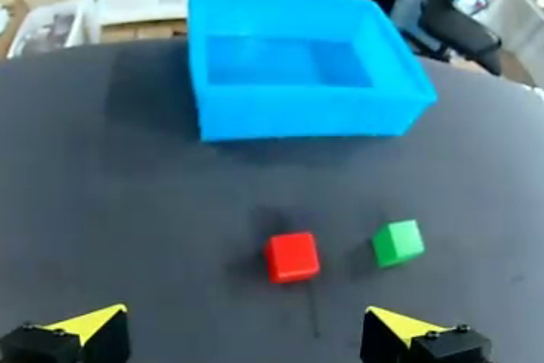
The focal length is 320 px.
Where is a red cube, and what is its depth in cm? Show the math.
Location: (290, 256)
Edges: (267, 261), (317, 255)
Size in the image = √((317 − 267)² + (261 − 255)²) = 50 px
Real size ≈ 3.7 cm
Distance from the camera = focal length × real size ÷ size in the image = 320 × 3.7 ÷ 50 = 23.7 cm
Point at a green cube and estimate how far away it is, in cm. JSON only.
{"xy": [400, 241], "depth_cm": 24.1}
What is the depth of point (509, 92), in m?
0.442
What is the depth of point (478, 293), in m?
0.260
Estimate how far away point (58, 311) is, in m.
0.203
